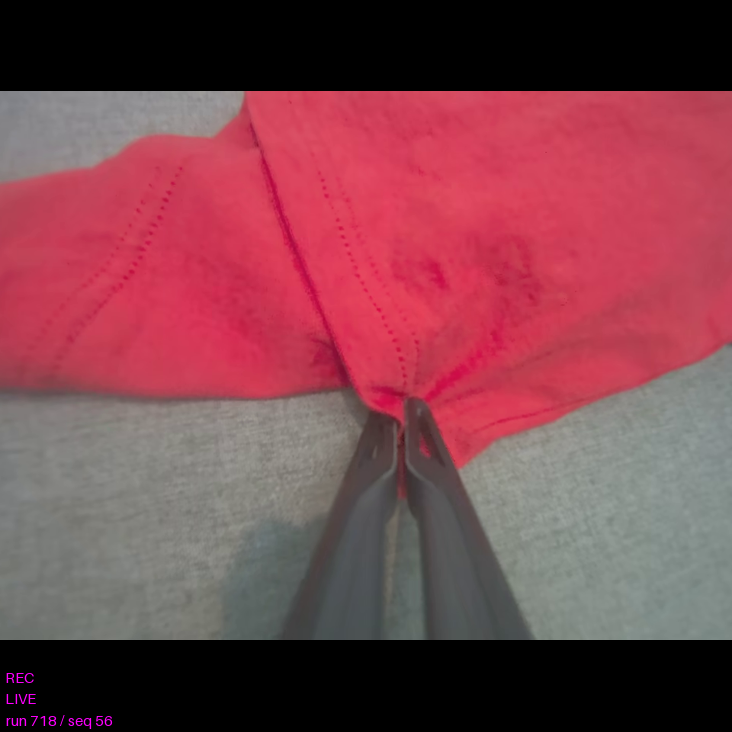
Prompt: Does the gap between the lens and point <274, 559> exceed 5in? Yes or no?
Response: No.

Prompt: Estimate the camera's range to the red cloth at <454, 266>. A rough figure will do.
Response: 4in.

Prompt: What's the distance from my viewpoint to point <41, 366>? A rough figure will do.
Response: 3in.

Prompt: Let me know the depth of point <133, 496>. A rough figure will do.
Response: 3in.

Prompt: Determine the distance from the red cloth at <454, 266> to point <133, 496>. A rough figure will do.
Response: 4in.

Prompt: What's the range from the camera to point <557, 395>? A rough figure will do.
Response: 4in.

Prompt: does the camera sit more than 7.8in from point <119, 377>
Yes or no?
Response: No.

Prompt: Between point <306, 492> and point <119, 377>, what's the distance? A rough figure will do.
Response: 2in.

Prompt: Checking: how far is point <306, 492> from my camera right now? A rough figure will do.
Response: 4in.

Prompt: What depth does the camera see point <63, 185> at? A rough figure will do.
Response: 4in.

